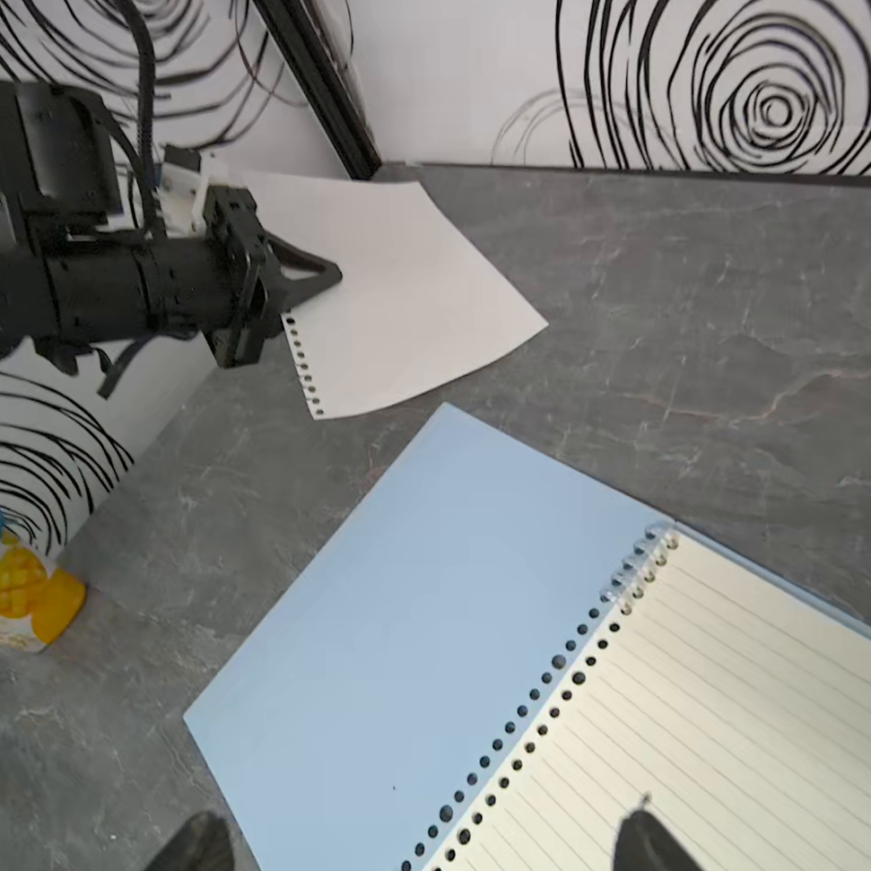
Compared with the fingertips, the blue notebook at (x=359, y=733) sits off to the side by 3.6 centimeters left.
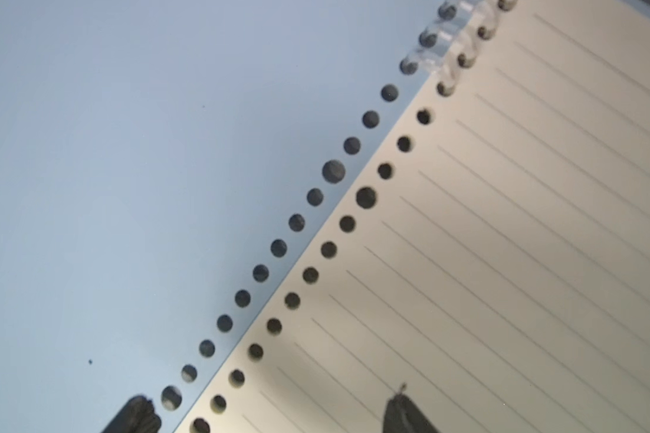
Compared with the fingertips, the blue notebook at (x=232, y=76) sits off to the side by 1.4 centimeters left.
